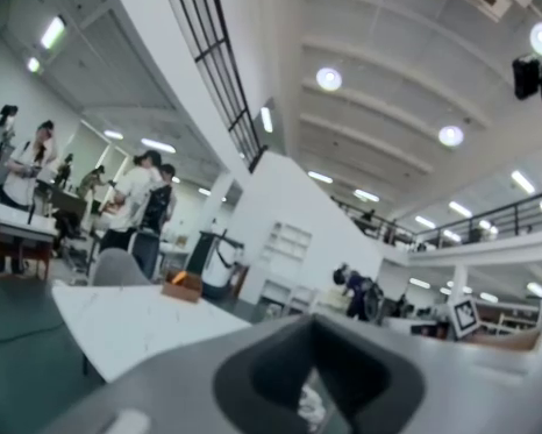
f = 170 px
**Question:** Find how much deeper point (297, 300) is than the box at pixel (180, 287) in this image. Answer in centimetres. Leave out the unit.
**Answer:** 267

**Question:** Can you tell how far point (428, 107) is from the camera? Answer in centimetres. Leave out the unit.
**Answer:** 328

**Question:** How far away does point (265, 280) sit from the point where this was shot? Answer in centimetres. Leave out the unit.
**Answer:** 377

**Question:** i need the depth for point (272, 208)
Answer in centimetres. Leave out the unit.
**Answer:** 435

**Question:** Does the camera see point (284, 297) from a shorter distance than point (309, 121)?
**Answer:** Yes.

